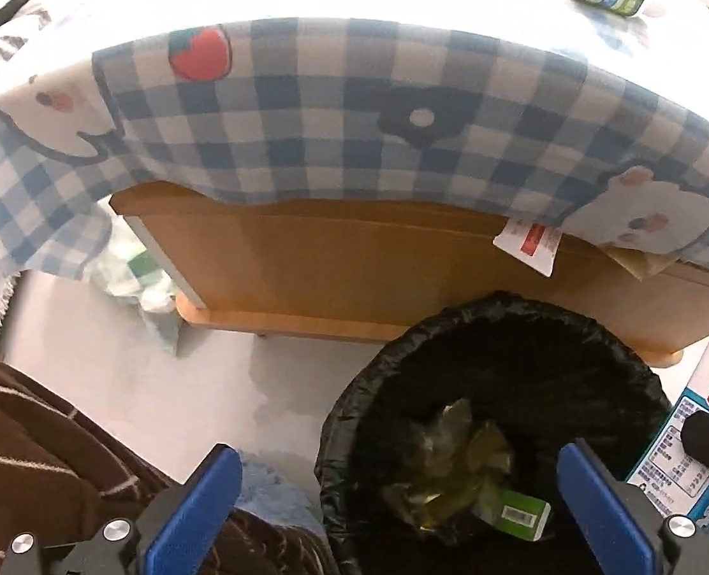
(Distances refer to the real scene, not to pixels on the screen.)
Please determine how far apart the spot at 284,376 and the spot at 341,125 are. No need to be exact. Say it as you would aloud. Seventeen inches
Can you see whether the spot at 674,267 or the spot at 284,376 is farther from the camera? The spot at 284,376
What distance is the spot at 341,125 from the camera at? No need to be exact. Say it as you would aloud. Five inches
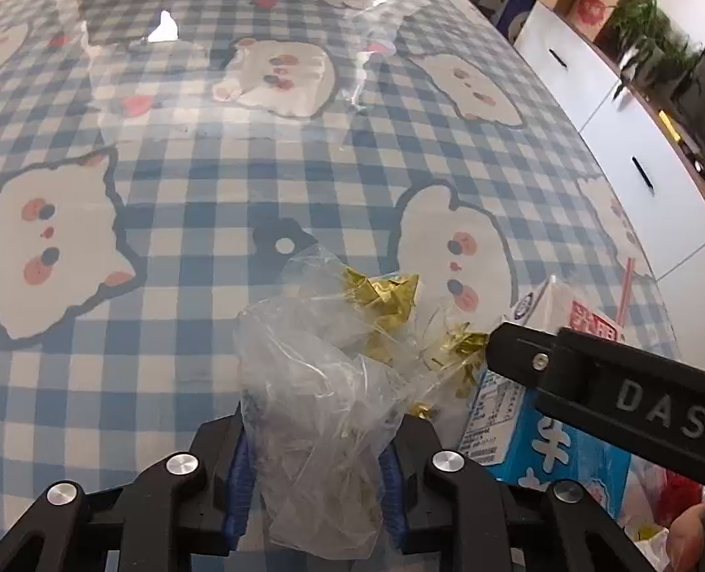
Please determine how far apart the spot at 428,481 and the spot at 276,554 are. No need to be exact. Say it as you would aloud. Three inches
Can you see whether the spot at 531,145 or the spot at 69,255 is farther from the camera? The spot at 531,145
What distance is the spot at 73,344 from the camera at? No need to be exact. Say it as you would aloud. Five inches
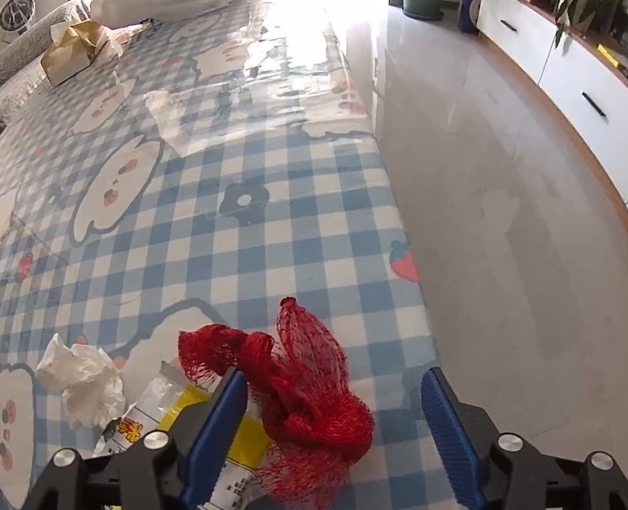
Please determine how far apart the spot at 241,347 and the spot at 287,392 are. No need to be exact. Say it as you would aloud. One inch
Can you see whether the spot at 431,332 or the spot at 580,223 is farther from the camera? The spot at 580,223
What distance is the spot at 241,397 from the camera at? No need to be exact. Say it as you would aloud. Four inches
